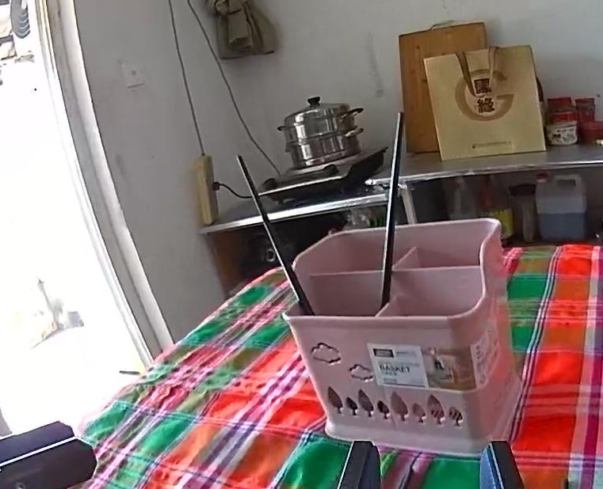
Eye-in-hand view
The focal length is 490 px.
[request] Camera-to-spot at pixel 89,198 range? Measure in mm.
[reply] 1454 millimeters
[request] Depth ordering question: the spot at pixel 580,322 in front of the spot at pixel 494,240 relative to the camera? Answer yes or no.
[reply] no
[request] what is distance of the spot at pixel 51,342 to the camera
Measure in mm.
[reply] 3549 millimeters
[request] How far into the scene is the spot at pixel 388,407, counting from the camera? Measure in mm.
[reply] 328 millimeters
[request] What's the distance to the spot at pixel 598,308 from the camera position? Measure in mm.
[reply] 419 millimeters
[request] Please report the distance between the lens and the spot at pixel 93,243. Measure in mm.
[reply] 1512 millimeters
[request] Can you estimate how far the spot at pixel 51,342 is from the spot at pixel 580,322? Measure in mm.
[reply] 3959 millimeters
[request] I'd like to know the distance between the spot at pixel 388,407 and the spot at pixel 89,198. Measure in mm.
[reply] 1377 millimeters
